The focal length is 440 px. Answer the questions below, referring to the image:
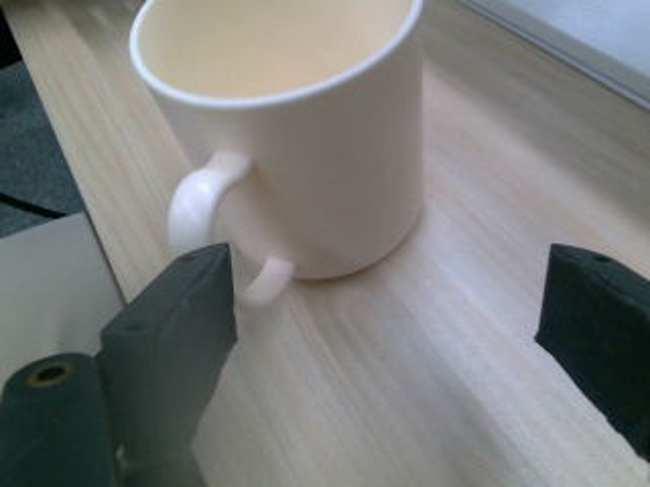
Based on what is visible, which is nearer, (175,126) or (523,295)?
(175,126)

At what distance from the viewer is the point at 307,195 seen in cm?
12.8

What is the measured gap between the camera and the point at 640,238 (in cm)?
16.3

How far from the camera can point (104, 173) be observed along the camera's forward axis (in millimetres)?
231

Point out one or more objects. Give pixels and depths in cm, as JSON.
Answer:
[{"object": "cream mug", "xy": [305, 130], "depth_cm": 10.6}]

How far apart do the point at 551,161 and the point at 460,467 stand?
132 mm

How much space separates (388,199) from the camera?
5.77 inches

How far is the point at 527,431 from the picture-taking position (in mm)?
137

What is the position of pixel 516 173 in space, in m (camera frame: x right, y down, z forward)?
(0.084, -0.031, 0.189)

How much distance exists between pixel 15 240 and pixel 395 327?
0.942 feet

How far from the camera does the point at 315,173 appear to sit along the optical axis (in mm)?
120

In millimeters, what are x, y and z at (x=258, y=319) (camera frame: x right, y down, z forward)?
(-25, 30, 174)

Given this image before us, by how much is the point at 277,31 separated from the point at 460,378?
0.140 metres

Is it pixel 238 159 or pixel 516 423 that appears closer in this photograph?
pixel 238 159

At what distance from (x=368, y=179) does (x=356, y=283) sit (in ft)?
0.184

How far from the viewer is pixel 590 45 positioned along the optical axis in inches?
7.84

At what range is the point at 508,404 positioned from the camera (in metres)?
0.142

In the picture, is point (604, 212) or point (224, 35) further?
point (604, 212)
